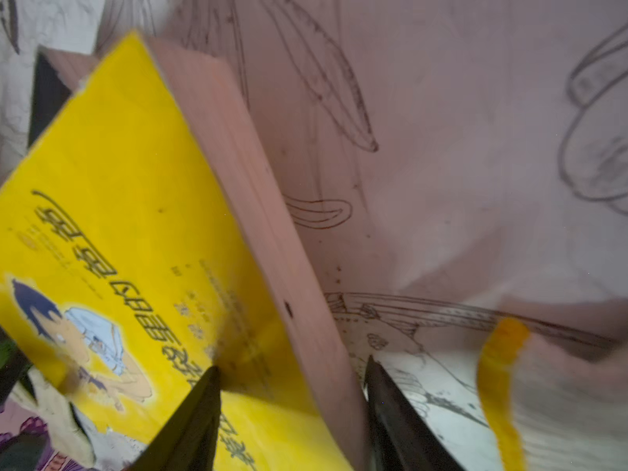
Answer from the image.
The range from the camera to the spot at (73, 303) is 10 cm.
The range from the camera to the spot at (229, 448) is 11 cm.
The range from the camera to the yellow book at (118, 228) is 7 cm.
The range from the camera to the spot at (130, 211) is 7 cm.
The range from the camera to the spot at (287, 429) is 9 cm.
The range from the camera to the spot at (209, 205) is 6 cm.
